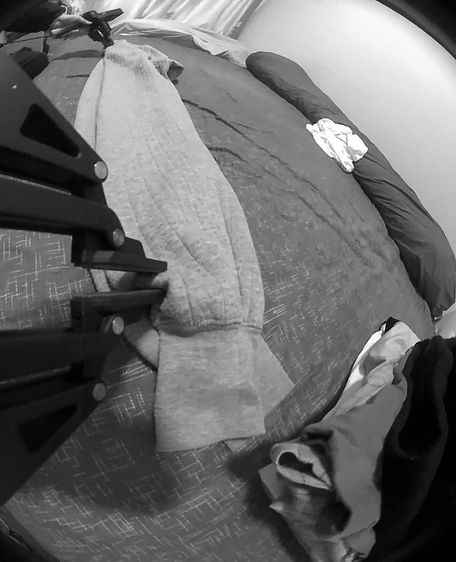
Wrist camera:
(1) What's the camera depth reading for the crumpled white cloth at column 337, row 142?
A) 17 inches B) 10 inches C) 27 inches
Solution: C) 27 inches
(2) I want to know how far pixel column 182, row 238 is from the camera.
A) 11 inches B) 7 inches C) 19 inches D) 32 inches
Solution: B) 7 inches
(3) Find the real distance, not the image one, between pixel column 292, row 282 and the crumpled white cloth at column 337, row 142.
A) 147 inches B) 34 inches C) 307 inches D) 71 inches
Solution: B) 34 inches
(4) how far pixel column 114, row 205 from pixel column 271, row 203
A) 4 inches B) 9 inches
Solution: B) 9 inches
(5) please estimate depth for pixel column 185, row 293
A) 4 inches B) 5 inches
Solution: B) 5 inches
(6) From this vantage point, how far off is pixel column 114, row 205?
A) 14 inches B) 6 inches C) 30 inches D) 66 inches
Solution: B) 6 inches
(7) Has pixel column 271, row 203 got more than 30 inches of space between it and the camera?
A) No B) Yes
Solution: A) No
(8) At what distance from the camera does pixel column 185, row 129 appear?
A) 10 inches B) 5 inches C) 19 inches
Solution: A) 10 inches
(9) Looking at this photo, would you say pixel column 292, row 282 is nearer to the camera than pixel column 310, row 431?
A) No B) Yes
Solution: A) No
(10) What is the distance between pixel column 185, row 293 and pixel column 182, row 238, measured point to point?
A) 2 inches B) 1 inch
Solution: A) 2 inches
